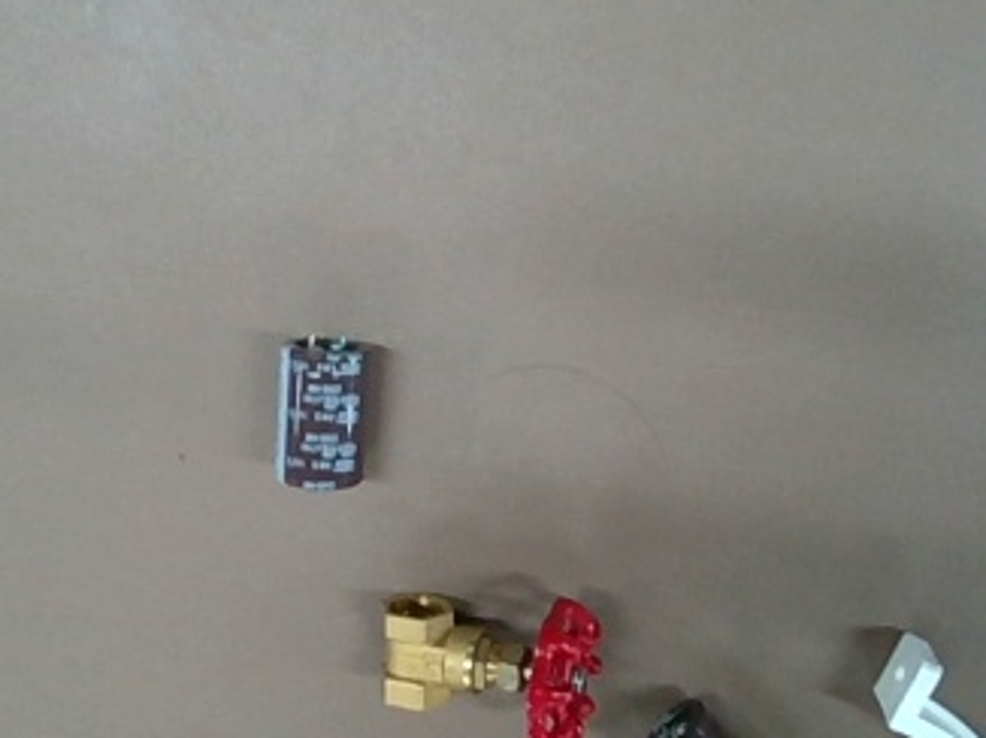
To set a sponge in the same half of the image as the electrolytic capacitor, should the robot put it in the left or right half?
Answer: left
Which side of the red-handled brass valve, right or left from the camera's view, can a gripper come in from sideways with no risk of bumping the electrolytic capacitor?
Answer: right
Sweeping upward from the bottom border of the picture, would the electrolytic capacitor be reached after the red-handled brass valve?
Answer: yes
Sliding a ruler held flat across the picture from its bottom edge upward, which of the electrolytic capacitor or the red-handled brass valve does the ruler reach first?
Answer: the red-handled brass valve
